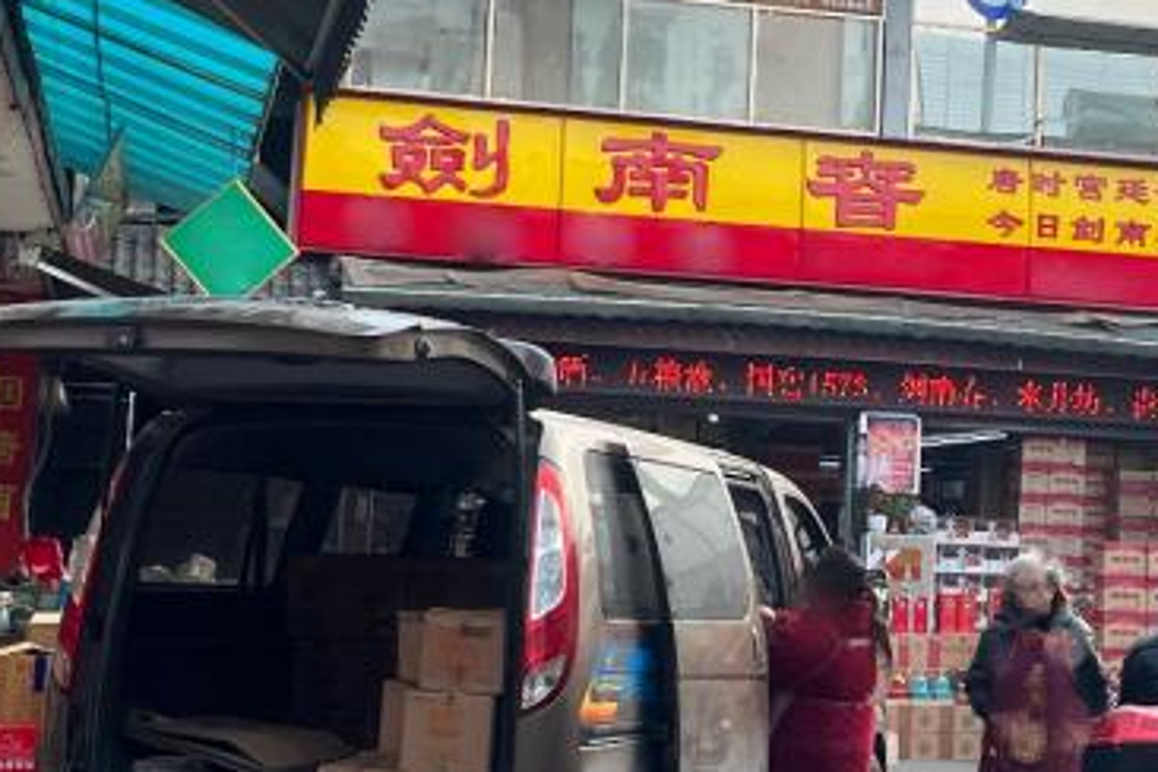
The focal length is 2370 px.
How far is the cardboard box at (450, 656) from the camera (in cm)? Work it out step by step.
Endpoints: (396, 651), (504, 651)
Physical size ≈ 34.5 cm
Size in the image = 504 - 396 = 108 px
Depth = focal length * physical size / size in the image = 2370 * 34.5 / 108 = 757.1 cm
